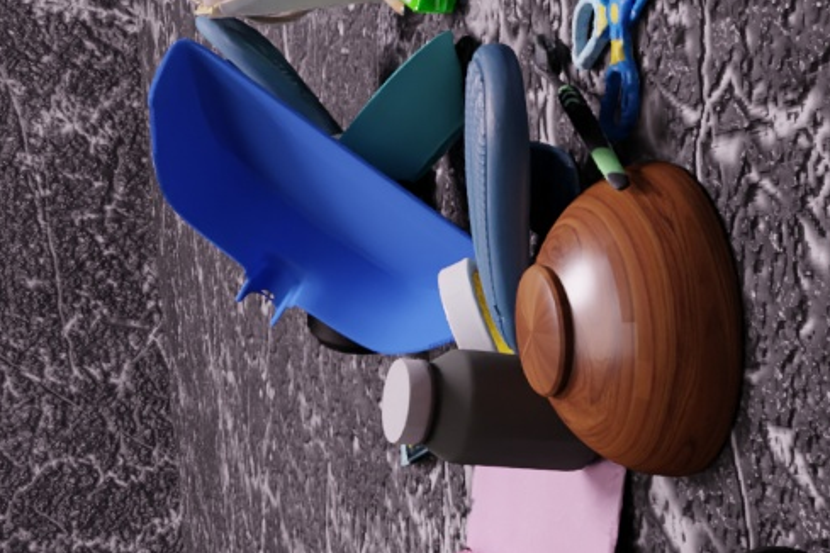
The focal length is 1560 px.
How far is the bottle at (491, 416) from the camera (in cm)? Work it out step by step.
Edges: (384, 434), (587, 446)
Actual size ≈ 10.5 cm
Size in the image = √((587 - 384)² + (446 - 434)²) = 203 px
Distance = focal length · actual size / size in the image = 1560 · 10.5 / 203 = 80.7 cm
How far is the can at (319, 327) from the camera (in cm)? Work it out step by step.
Edges: (400, 182), (340, 354)
Actual size ≈ 13.1 cm
Size in the image = √((400 - 340)² + (354 - 182)²) = 182 px
Distance = focal length · actual size / size in the image = 1560 · 13.1 / 182 = 112.3 cm
